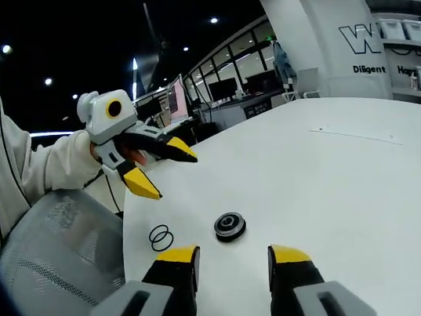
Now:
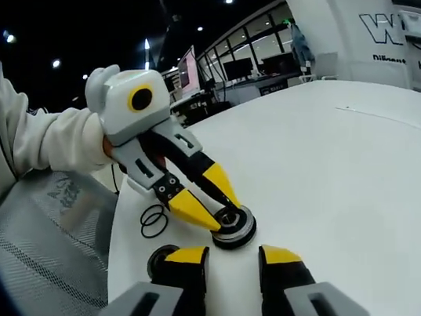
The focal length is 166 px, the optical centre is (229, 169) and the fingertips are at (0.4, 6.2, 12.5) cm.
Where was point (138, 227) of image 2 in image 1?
[148, 244]
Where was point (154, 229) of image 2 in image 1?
[162, 244]
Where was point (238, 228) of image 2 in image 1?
[229, 228]
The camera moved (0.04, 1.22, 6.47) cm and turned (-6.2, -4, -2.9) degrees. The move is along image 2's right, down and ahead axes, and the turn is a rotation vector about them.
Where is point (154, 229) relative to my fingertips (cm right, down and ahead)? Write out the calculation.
In image 1: (162, 244)
Lens distortion: large, but it has little effect on this depth
Without the rotation = (162, 244) rotated by (6.2, 4, 2.9) degrees = (174, 219)
Parallax in x = 174 - 154 = 20 px
Pixels from centre = 174 - 229 = -55 px
Depth = (focal length × move right - pixels from centre × move ahead) / parallax = (166 × 0.04 - (-55) × 6.47) / 20 = (6.64 - (-355.85)) / 20 = 362.49 / 20 = 18.1 cm
Right of the camera ≈ -9.4 cm
Down from the camera ≈ 7.5 cm
From the fingertips = (right, down, depth) - fingertips = (-9.4, 7.5, 18.1) - (0.4, 6.2, 12.5) = (-9.8, 1.3, 5.6) cm
Between the fingers? no
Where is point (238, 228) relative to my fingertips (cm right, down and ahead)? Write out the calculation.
In image 1: (229, 228)
Lens distortion: too large to triangulate
Depth by eye ≈ 13.2 cm
Right of the camera ≈ 0.8 cm
Down from the camera ≈ 5.0 cm
From the fingertips = (right, down, depth) - fingertips = (0.8, 5.0, 13.2) - (0.4, 6.2, 12.5) = (0.4, -1.2, 0.7) cm
Between the fingers? maybe
